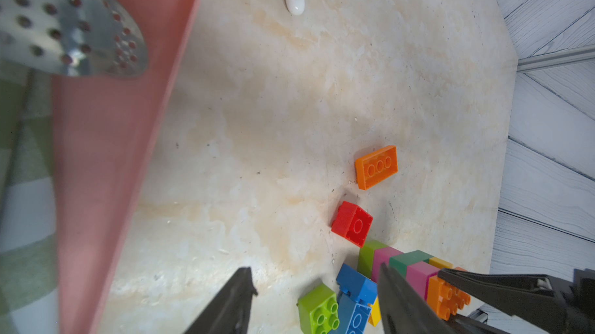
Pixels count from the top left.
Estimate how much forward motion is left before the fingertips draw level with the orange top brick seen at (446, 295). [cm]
The orange top brick seen at (446, 295): 5.3 centimetres.

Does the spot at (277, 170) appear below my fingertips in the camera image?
No.

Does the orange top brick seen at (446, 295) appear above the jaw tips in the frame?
No.

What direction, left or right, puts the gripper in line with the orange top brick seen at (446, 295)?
Right, I think.

